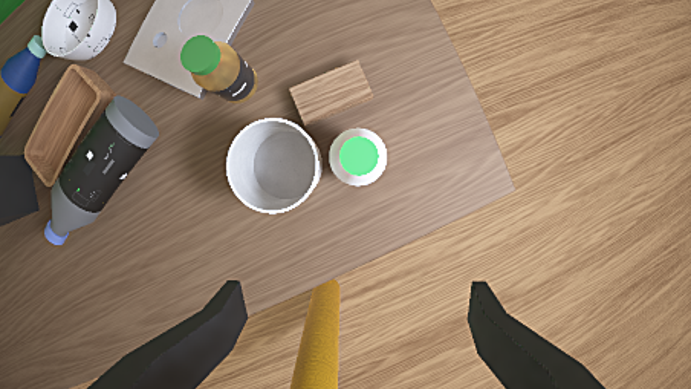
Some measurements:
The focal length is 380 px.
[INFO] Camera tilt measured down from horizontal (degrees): 85 deg
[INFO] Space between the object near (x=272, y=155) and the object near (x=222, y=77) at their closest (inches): 1.7 in
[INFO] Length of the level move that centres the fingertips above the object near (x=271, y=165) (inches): 3.0 in
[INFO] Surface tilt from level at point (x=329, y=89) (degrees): 0 deg
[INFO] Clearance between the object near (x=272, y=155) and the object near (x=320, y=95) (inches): 0.2 in
